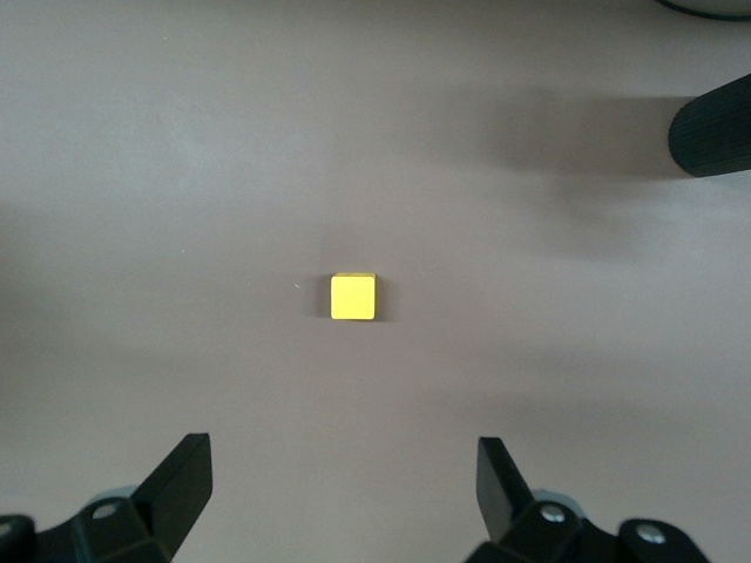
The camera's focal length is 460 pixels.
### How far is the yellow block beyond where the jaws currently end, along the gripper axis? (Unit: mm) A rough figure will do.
361

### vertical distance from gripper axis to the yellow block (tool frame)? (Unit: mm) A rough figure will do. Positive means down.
-10

